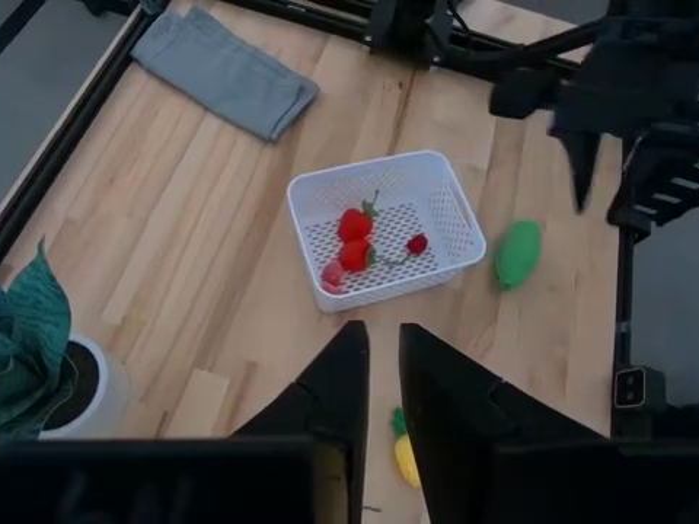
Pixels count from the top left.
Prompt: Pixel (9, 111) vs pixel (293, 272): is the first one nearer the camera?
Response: no

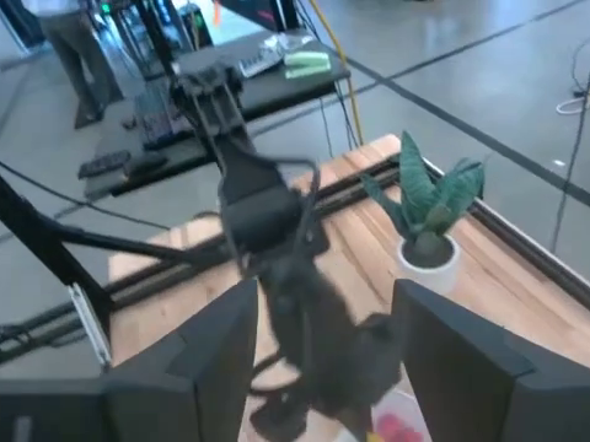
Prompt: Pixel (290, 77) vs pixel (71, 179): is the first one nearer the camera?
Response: yes

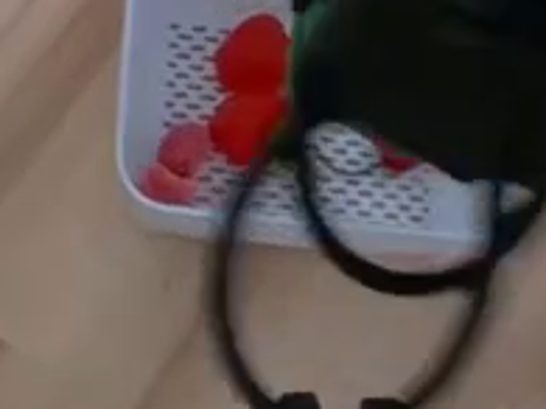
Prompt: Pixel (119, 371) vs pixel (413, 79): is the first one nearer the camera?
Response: no

